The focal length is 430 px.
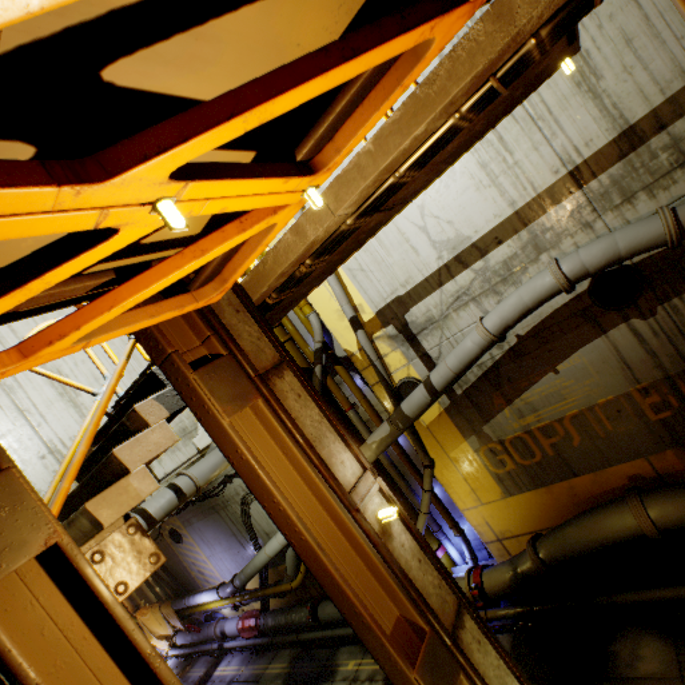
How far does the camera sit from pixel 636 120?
7.12 metres

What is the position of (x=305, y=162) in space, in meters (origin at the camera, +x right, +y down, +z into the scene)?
(-0.21, -1.00, 2.45)

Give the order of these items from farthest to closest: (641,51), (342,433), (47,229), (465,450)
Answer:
(465,450) → (641,51) → (342,433) → (47,229)

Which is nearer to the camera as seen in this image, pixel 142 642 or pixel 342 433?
pixel 142 642

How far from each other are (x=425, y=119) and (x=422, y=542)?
3.68 m

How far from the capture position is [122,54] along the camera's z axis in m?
1.47

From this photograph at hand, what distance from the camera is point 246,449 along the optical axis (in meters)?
3.27

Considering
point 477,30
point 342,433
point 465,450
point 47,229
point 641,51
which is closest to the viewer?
point 47,229

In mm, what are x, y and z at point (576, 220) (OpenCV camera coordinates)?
(4133, -2120, 7890)

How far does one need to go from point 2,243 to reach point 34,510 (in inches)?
53.6

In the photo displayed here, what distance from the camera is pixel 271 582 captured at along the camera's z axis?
53.1 feet

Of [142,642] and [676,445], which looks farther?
[676,445]

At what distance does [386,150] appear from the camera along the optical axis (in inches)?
130

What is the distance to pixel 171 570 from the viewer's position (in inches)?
782

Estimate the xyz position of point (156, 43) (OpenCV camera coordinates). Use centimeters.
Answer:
(-64, -102, 153)

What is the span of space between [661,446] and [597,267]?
13.6ft

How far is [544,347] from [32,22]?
9.10 metres

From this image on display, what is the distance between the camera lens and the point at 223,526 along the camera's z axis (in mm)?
16419

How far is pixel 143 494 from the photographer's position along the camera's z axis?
3369mm

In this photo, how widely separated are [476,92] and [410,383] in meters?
7.76

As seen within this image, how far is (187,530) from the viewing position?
1784cm

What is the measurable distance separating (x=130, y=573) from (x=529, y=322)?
813 centimetres

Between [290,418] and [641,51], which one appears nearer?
[290,418]
